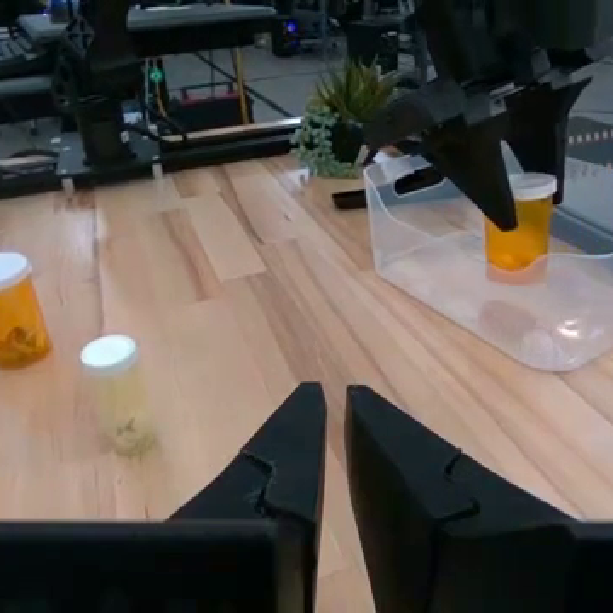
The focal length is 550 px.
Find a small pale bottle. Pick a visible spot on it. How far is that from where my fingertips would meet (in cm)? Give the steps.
Where the fingertips would meet: at (340, 403), depth ≈ 10.9 cm
Small pale bottle: at (111, 351), depth ≈ 27.6 cm
Forward = object depth - fingertip depth = 27.6 - 10.9 = 16.7 cm
Right of the fingertips ≈ -9.9 cm
Down from the fingertips ≈ 0.3 cm
Straight-line distance = √(forward² + right² + down²) = √(16.7² + (-9.9)² + 0.3²) = 19.4 cm
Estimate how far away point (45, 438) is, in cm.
31.4
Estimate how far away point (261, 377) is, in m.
0.35
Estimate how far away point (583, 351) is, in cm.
33.5
